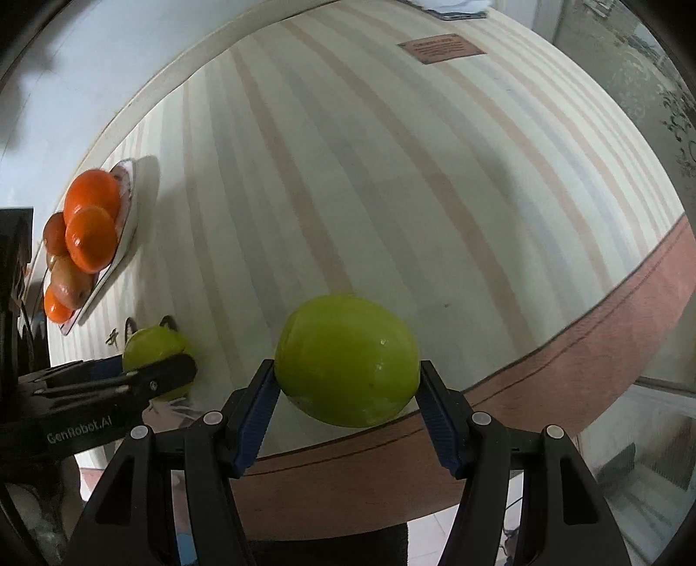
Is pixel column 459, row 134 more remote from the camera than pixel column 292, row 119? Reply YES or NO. NO
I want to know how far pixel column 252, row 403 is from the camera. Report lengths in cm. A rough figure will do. 8
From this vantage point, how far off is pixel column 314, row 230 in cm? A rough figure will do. 16
